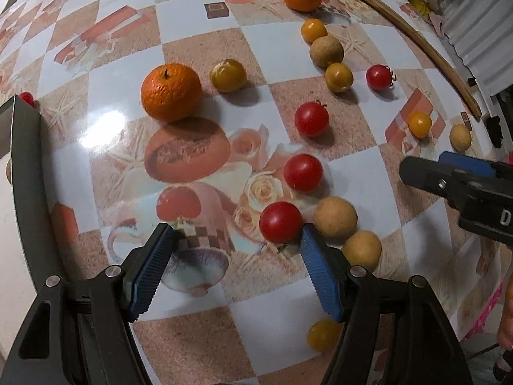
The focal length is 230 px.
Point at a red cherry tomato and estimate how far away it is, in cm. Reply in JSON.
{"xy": [280, 222], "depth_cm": 10.8}
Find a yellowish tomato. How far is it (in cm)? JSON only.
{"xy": [228, 75], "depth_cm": 12.7}
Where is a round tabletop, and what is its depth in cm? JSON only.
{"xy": [194, 17], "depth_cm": 16.2}
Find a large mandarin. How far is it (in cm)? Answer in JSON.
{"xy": [171, 92], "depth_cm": 11.2}
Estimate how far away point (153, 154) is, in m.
0.132
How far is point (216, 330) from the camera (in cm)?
10.8
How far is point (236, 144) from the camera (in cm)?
13.6
